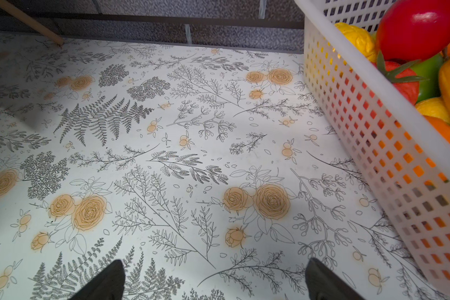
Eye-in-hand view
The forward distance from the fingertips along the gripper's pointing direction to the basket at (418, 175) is 2.2 inches.
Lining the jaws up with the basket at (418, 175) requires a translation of 5.9 inches to the right and 0.8 inches up.
